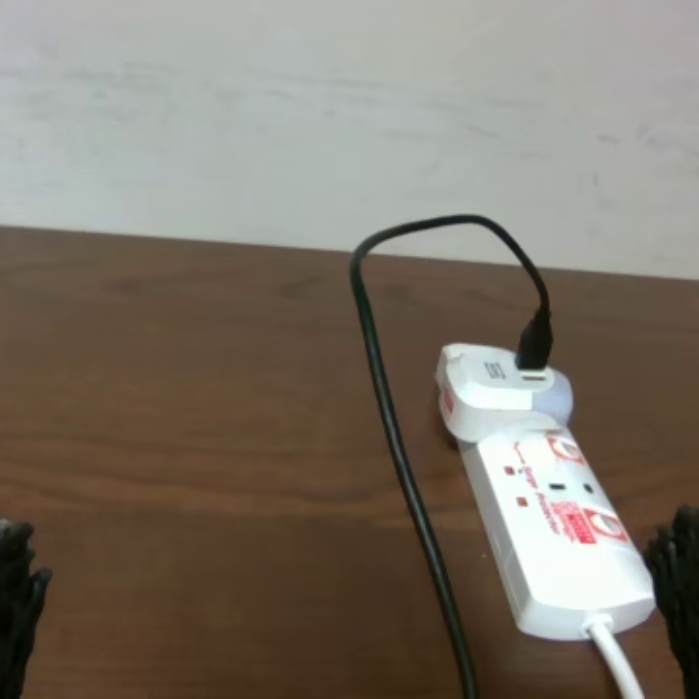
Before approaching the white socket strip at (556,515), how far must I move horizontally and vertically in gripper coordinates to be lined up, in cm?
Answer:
You'd move 10.6 centimeters to the right and 12.5 centimeters down.
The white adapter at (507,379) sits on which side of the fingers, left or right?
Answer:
Right, I think.
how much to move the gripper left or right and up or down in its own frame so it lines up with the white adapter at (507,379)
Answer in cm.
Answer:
To line the gripper up with the white adapter at (507,379) in its own frame, it should move 10.0 centimeters to the right and 9.4 centimeters down.
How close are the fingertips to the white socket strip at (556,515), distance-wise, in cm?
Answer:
About 23.3 centimeters.
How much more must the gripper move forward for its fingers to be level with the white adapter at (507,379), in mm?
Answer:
245 millimeters or so.
